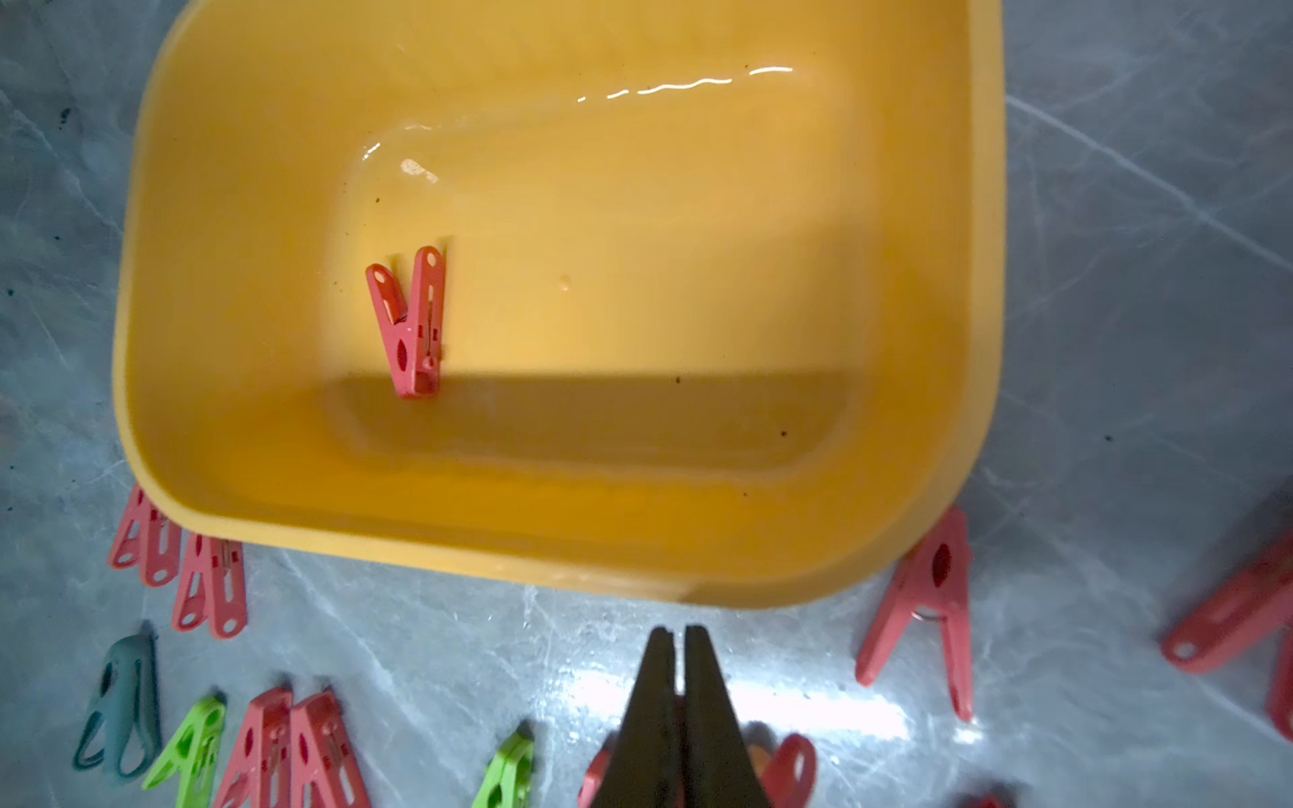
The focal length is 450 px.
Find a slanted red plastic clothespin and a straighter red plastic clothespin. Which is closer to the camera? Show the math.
Slanted red plastic clothespin: at (213, 587), depth ~ 20.1 cm
Straighter red plastic clothespin: at (411, 321), depth ~ 17.6 cm
Compare the depths: 17.6 < 20.1
Closer: straighter red plastic clothespin
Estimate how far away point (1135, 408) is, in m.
0.129
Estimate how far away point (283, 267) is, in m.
0.176
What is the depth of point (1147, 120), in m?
0.132
